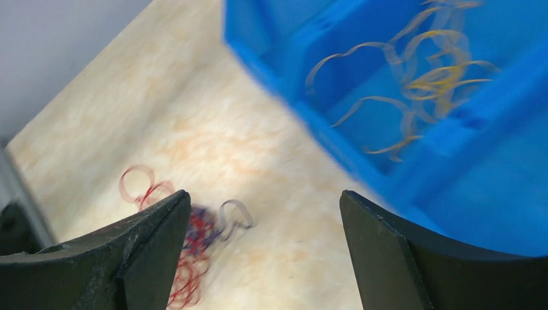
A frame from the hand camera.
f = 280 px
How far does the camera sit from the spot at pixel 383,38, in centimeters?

approx. 31.4 centimeters

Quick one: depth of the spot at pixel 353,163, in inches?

approx. 10.1 inches

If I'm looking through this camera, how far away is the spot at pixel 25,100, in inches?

approx. 22.5 inches

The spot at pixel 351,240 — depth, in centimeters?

approx. 13.3 centimeters

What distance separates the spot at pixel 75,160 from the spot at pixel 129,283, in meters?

approx. 0.475 meters

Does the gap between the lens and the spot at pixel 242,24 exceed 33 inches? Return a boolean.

false

